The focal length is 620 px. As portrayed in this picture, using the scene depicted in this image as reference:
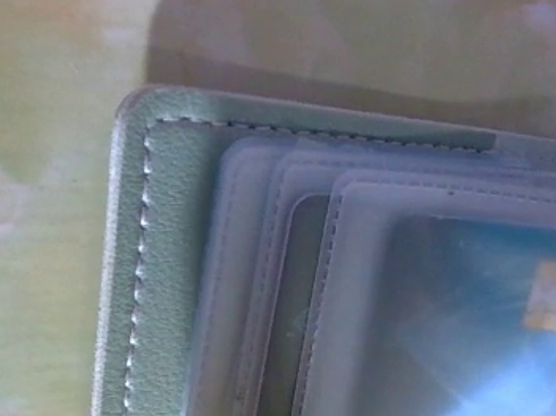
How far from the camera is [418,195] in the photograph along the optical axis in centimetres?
8.5

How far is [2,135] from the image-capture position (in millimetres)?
68

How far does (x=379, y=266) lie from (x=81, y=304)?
0.040 metres

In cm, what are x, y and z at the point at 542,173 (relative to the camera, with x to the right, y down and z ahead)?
(4.2, -0.6, 9.8)

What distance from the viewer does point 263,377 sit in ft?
0.275

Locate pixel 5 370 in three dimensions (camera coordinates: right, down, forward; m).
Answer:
(-0.033, 0.020, 0.075)

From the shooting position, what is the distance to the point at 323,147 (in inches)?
3.14

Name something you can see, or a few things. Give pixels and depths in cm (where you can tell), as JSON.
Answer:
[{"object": "blue card", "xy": [506, 351], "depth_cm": 9.8}, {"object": "clear sleeve", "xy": [347, 288]}]

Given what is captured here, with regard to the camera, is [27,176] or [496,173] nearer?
[27,176]

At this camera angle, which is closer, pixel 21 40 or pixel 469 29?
pixel 21 40

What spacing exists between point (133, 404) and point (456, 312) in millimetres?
49

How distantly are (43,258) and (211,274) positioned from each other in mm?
20

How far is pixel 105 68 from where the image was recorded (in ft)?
0.234

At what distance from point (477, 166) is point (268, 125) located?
0.108ft

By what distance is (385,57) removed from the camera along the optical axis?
8.9 centimetres

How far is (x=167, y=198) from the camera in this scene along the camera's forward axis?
2.95 inches

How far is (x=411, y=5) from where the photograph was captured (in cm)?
8.8
